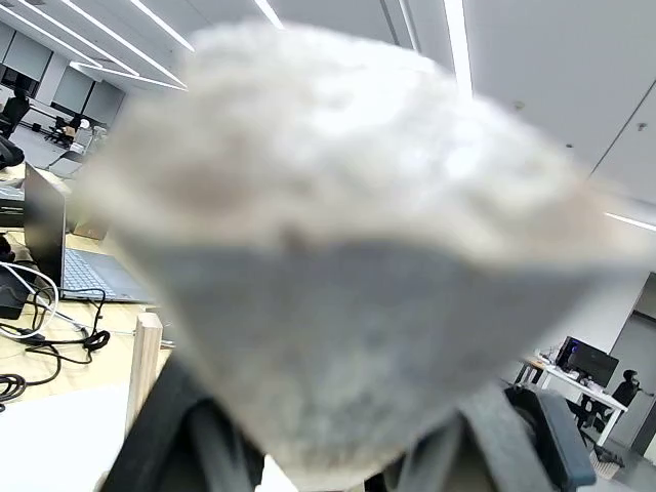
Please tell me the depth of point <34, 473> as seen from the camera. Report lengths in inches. 13.9 inches
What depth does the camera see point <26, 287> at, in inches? 26.7 inches
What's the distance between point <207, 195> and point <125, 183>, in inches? 0.4 inches
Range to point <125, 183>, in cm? 4.3 centimetres
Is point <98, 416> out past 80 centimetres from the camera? no
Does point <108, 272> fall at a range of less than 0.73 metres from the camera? no
